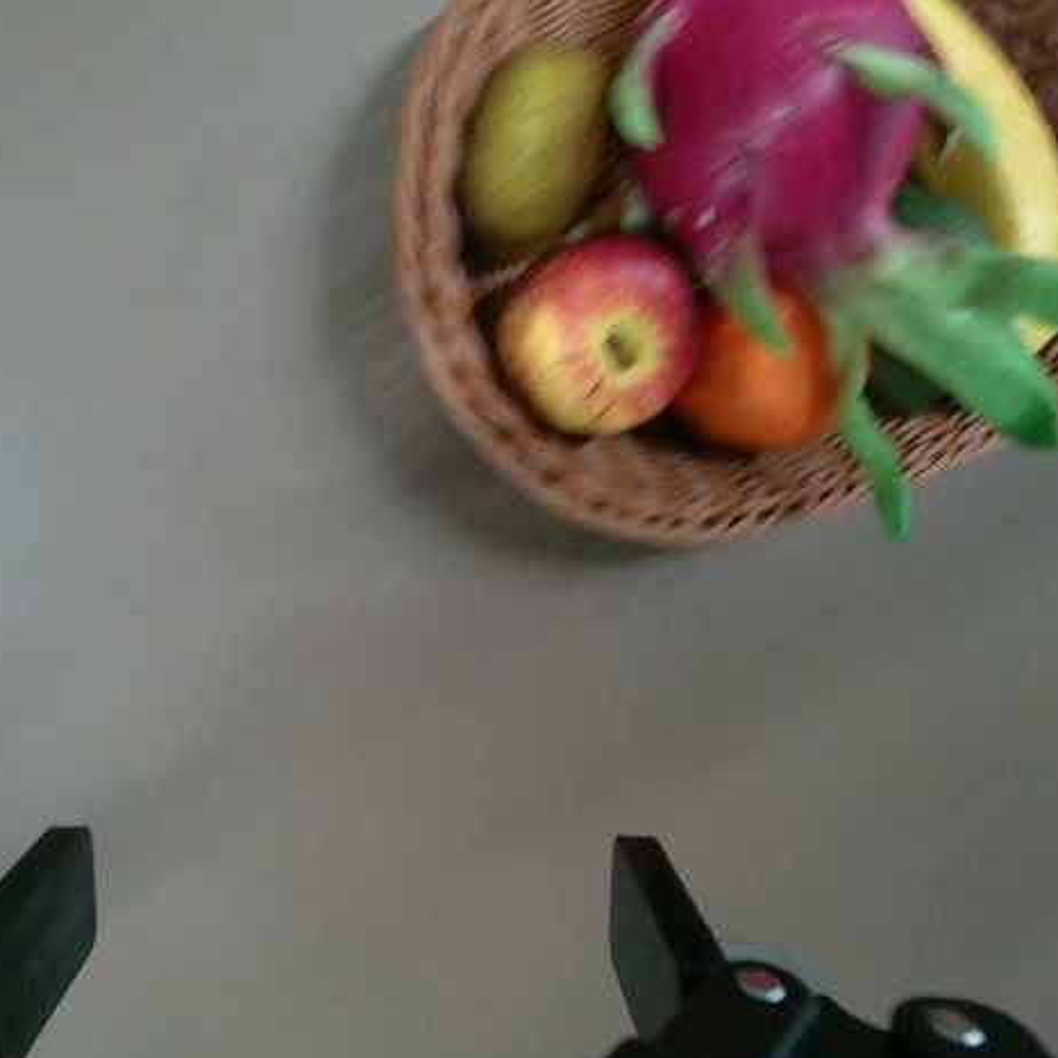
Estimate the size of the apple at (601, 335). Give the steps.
True size ≈ 7.2 cm
Edge pixels: (511, 381), (694, 289)
Apparent size = √((694 − 511)² + (381 − 289)²) = 205 px
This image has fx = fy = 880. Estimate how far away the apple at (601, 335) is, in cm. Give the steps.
Distance = focal length × true size / apparent size = 880 × 7.2 / 205 = 30.9 cm
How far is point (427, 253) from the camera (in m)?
0.304
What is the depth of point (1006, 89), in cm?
35.1
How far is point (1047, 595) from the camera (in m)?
0.451
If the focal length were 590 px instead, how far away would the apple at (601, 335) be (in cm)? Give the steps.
Distance = focal length × true size / apparent size = 590 × 7.2 / 205 = 20.7 cm
